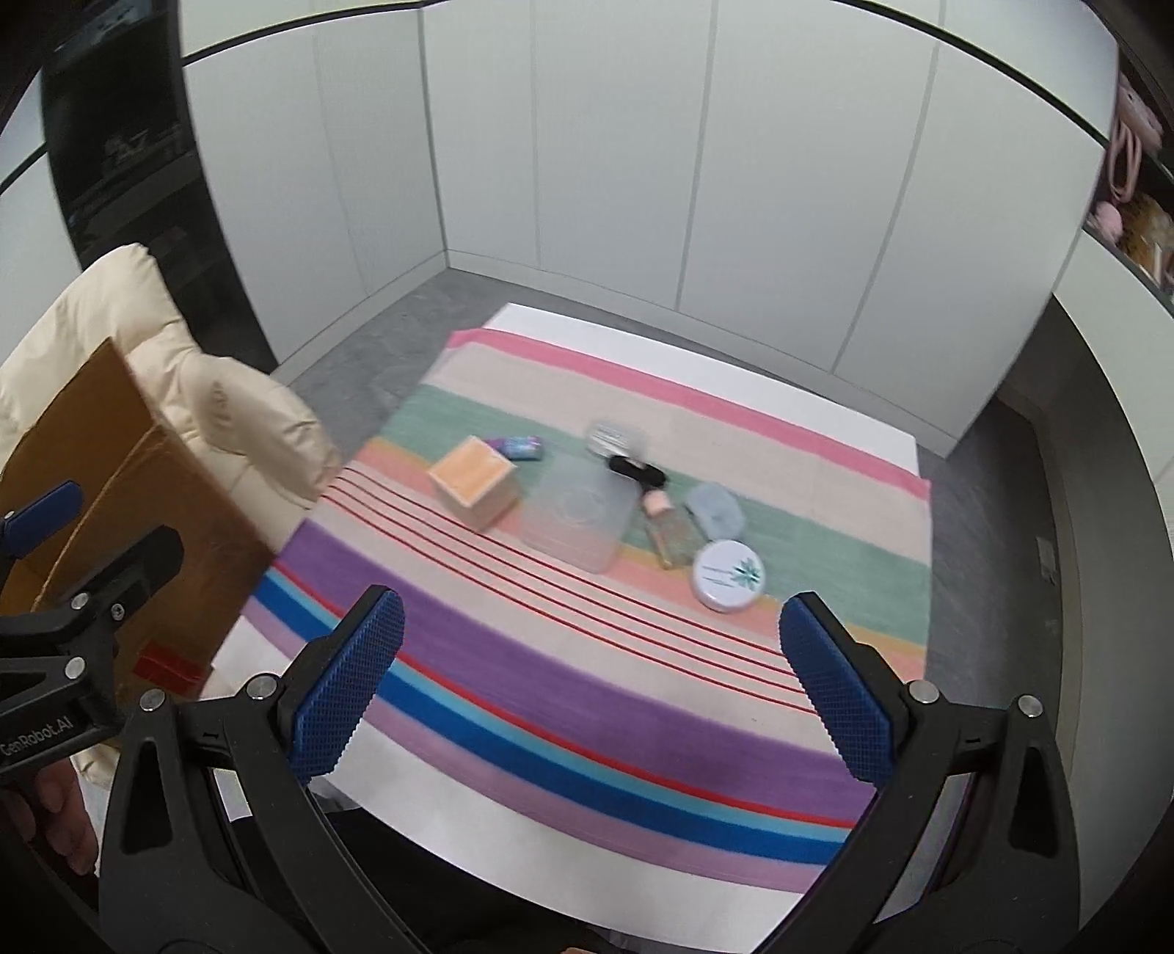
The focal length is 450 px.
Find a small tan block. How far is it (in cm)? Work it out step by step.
Location: (475, 481)
Edges: (450, 452), (503, 511)
Apparent size = √((503 − 450)² + (511 − 452)²) = 79 px
Physical size ≈ 6.2 cm
Depth = focal length × physical size / apparent size = 450 × 6.2 / 79 = 35.3 cm
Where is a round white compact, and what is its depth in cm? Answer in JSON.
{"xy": [727, 571], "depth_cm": 32.1}
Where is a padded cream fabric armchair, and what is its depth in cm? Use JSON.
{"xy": [263, 445], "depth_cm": 37.8}
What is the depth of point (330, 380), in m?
1.14
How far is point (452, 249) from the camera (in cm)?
145.6
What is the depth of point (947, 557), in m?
0.82
